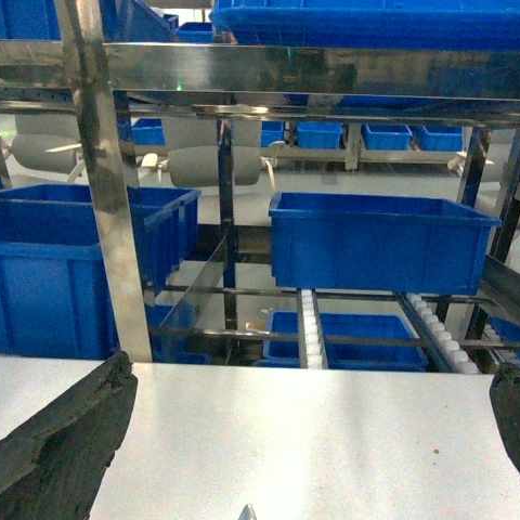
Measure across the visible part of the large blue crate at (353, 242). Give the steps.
Actual size ≈ 44.1 cm
Endpoints: (272, 239), (485, 247)
Apparent size = √((485 − 272)² + (247 − 239)²) = 213 px
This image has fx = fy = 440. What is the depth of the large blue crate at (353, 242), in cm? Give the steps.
Distance from the camera = focal length × actual size ÷ apparent size = 440 × 44.1 ÷ 213 = 91.1 cm
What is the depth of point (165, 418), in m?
0.451
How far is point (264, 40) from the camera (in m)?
0.375
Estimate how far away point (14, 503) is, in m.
0.061
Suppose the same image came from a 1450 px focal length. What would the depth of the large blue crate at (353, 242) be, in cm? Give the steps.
Distance from the camera = focal length × actual size ÷ apparent size = 1450 × 44.1 ÷ 213 = 300.2 cm
